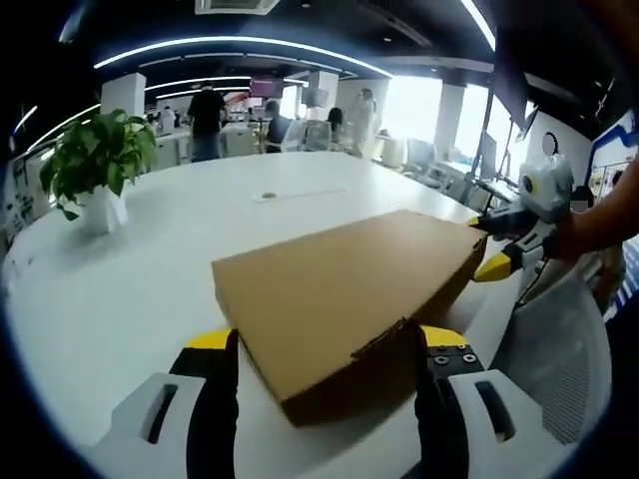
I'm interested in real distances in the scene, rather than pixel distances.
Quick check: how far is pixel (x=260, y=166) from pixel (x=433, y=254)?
~32.7 inches
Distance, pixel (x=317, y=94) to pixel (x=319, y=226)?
~149.0 inches
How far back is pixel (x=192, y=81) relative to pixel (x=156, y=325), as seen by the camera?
~139.3 inches
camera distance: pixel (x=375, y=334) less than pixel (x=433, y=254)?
yep
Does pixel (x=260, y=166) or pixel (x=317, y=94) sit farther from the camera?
pixel (x=317, y=94)
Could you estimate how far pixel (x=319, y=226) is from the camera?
~17.5 inches
